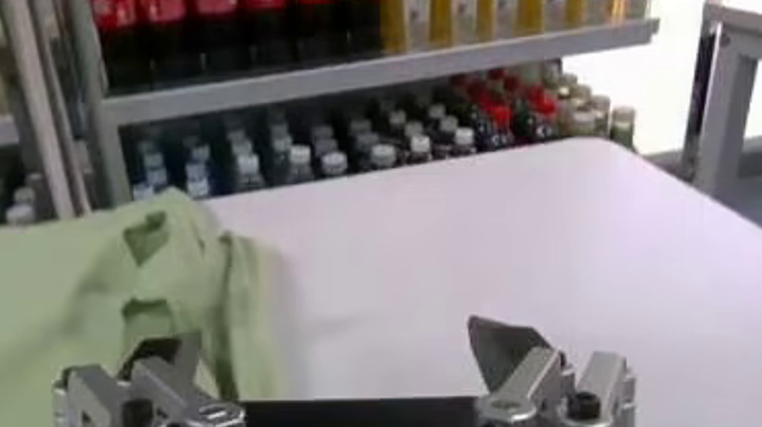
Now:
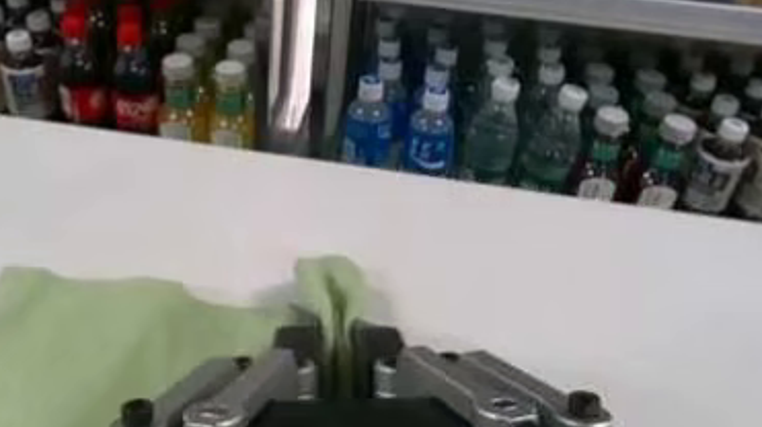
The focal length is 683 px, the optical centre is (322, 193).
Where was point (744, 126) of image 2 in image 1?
[426, 139]
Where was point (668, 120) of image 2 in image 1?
[374, 150]
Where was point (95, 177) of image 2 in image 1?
out of view
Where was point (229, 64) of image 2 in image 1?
[17, 208]
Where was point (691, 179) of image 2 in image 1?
hidden
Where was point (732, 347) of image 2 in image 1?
[307, 236]
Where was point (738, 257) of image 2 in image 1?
[319, 196]
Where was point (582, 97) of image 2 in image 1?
[306, 152]
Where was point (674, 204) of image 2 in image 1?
hidden
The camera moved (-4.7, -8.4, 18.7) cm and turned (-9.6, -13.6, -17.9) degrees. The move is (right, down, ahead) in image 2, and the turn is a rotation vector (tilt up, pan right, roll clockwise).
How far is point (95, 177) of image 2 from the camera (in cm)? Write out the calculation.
Same point in image 1: out of view, so can't triangulate
Estimated depth: about 28.4 cm
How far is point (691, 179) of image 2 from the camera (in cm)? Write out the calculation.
Same point in image 1: hidden, so can't triangulate
Estimated depth: about 83.1 cm
